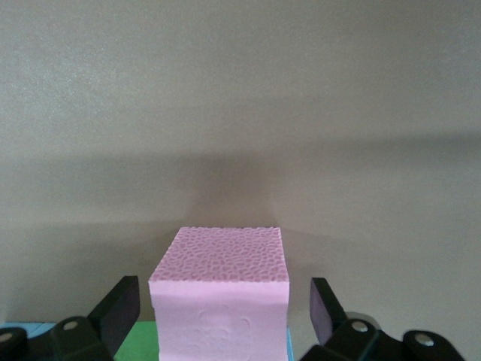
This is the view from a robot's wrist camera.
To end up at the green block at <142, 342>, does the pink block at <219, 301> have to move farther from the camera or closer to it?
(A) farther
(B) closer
A

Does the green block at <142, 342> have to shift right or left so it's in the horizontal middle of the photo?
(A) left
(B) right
B

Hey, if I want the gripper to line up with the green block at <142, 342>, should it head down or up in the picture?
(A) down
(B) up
A

